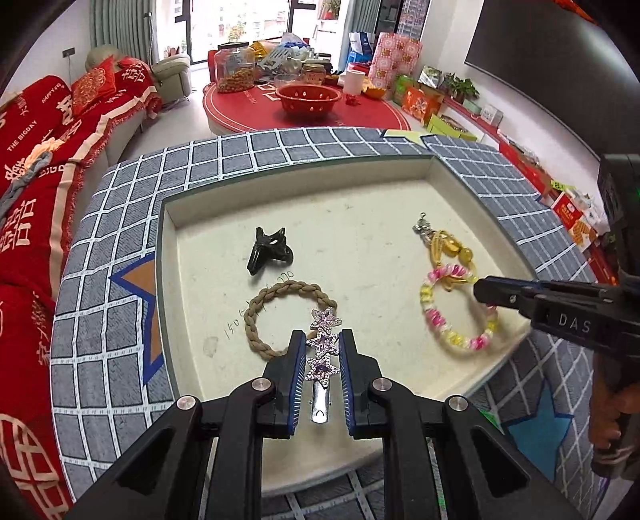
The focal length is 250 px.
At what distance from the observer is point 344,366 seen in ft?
0.30

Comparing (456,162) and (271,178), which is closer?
(271,178)

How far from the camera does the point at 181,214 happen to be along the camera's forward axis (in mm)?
179

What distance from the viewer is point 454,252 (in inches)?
7.89

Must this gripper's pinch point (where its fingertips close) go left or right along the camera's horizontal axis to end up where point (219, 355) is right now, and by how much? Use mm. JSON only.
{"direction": "left", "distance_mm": 65}

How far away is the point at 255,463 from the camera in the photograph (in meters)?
0.04

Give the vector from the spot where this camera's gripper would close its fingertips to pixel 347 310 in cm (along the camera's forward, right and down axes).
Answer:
(3.4, 1.7, -1.0)

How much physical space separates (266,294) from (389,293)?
8.7 centimetres

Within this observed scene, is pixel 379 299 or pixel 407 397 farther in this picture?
pixel 379 299

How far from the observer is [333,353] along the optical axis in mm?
125

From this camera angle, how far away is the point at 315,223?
204 millimetres

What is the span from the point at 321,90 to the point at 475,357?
0.76 m

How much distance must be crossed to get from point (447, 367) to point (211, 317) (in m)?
0.17

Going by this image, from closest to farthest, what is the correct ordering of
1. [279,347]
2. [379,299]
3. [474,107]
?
[279,347] < [379,299] < [474,107]

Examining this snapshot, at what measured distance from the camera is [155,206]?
202mm

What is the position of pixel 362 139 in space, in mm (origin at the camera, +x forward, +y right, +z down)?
(312, 56, -191)

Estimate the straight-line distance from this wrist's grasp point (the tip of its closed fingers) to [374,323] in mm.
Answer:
47

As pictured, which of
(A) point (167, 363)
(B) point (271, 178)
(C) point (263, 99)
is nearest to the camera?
(A) point (167, 363)

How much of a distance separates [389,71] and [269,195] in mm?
2478

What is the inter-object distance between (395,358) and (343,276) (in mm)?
69

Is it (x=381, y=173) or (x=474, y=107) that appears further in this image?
(x=474, y=107)

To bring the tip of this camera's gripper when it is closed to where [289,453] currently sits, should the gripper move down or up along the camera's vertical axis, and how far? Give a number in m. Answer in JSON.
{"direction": "down", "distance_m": 0.068}

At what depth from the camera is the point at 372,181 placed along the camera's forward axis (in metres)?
0.24

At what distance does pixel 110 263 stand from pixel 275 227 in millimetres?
161

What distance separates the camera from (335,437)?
12.1cm

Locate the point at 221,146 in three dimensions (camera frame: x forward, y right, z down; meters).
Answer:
(0.268, -0.131, -0.164)

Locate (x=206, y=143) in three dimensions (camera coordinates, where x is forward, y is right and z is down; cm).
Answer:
(26.9, -15.5, -17.4)
